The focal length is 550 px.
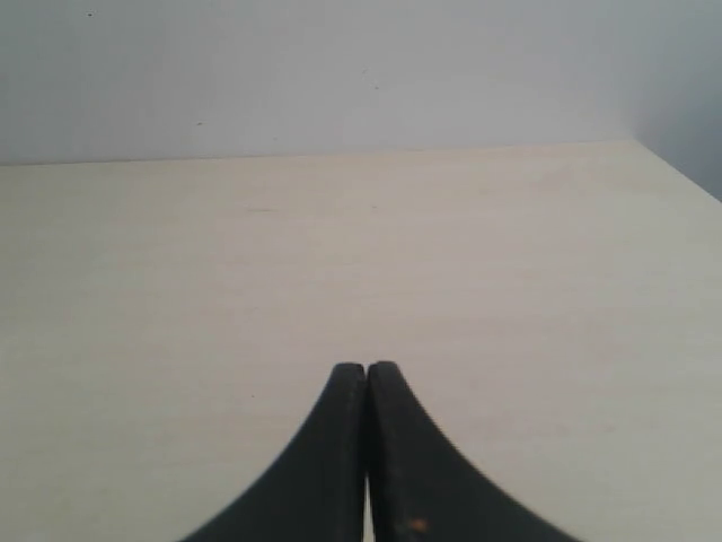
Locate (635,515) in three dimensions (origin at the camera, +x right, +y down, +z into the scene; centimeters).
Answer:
(14.3, 13.8, 29.0)

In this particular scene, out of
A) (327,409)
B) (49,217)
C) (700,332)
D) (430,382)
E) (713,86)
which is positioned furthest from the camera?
(713,86)

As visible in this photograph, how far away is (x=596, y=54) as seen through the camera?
0.641 meters

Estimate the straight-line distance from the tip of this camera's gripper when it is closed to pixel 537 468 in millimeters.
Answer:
236

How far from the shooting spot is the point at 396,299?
439 millimetres

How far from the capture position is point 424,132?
0.682m

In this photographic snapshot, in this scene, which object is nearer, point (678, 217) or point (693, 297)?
point (693, 297)

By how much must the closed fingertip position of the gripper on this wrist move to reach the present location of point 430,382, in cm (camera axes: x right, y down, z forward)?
(4.5, 5.4, 24.7)

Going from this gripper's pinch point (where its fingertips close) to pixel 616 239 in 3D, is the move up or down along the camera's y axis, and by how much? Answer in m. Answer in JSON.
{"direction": "up", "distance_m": 0.042}

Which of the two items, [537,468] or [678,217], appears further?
[678,217]

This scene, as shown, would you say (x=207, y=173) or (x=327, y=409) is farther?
(x=207, y=173)

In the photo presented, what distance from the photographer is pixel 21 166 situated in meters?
0.641

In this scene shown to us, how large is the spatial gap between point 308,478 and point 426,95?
2.047 ft

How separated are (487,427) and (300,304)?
170 mm

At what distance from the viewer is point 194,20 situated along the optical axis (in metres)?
0.594

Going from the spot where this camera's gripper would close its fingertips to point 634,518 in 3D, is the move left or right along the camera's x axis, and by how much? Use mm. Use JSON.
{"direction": "right", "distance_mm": 140}

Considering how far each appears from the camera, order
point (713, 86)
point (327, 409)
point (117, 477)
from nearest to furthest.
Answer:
point (327, 409)
point (117, 477)
point (713, 86)

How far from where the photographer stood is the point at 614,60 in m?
0.646

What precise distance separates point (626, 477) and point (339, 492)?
29.8 cm

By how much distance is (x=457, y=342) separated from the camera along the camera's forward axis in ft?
1.309

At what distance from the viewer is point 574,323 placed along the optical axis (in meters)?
0.417

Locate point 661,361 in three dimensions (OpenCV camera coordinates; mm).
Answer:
(207, 78, 385)

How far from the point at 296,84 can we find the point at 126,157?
0.226 m

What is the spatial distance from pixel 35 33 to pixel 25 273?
0.286m

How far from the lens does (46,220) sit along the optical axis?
53.8 centimetres

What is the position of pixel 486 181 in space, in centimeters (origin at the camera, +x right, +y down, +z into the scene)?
(14.2, -7.5, 62.0)

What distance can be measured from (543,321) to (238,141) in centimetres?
42.3
